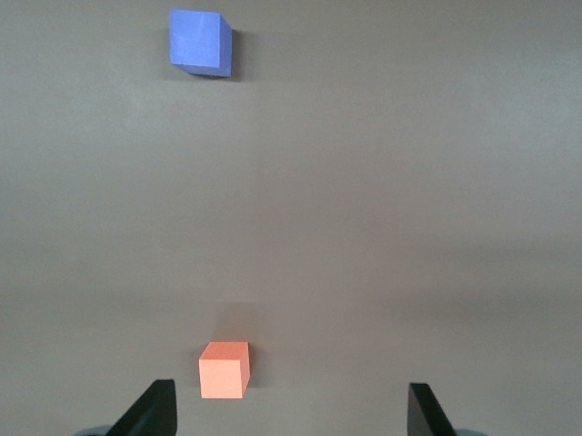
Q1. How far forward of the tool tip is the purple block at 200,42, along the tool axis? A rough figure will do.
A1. That'd be 13in.

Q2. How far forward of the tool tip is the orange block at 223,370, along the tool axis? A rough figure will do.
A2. That'd be 15in.

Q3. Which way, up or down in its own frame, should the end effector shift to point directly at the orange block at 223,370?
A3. Move the gripper down.

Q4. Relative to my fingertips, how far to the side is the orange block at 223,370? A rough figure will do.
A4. Estimate: 5in to the left.

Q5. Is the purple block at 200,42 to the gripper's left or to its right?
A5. From what I can see, left.

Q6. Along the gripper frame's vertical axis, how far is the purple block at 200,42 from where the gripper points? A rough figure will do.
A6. A correction of 10in up.

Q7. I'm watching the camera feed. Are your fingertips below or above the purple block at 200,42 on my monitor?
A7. In the image, the fingertips are below the purple block at 200,42.

